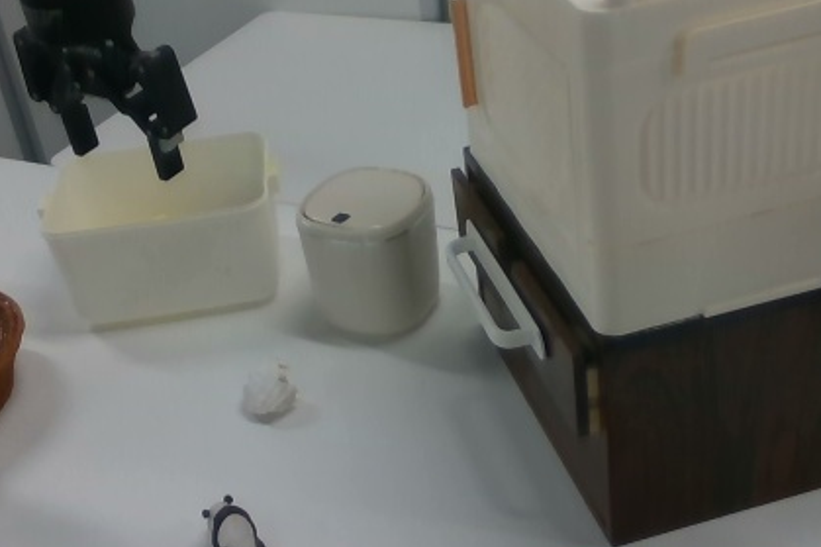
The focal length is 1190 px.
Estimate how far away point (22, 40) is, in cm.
88.0
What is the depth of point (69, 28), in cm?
80.9
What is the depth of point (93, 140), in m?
0.94
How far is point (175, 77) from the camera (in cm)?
83.6
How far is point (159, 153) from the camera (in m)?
0.87
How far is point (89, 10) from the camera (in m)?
0.81
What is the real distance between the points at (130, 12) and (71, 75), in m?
0.07
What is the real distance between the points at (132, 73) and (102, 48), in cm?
3.1
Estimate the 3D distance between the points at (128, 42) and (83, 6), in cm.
4.4
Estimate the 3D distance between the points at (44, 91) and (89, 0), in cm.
13.0
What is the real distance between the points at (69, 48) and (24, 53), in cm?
8.9
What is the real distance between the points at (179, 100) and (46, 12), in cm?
10.7
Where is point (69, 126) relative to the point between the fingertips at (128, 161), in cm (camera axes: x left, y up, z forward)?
4.5, 2.7, -0.1
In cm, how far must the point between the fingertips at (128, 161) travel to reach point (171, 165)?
5.8
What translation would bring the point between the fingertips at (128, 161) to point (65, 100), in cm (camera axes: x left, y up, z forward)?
4.2, 4.3, -2.4
